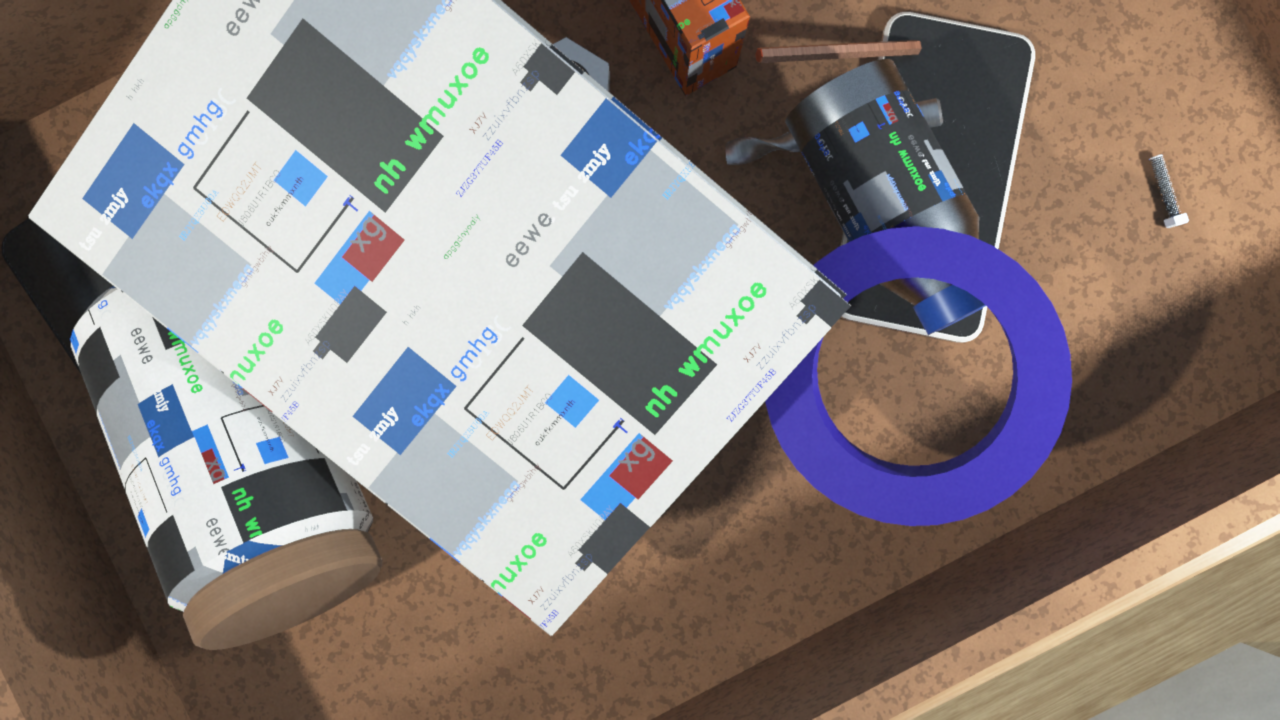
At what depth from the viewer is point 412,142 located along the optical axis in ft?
1.386

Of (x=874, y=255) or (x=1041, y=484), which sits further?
(x=1041, y=484)

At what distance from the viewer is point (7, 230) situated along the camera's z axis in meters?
0.555

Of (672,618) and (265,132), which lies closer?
(265,132)

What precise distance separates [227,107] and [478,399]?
0.446ft

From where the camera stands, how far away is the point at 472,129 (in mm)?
419

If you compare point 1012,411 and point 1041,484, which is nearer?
point 1012,411

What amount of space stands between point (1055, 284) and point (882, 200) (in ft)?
0.402

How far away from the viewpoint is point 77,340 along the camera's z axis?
475 millimetres

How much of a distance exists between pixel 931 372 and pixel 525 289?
21.3 cm

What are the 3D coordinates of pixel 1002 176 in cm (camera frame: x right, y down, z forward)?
(16.4, -8.3, 54.6)

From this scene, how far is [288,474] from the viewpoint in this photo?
0.450 m

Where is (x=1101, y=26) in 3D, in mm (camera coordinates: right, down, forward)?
(213, -154, 557)

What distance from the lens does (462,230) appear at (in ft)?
1.404

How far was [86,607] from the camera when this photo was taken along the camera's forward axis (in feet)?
1.665

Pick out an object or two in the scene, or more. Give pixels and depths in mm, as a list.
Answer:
- book [442, 268]: 432 mm

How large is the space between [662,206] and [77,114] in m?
0.307

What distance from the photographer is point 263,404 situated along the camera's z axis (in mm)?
452
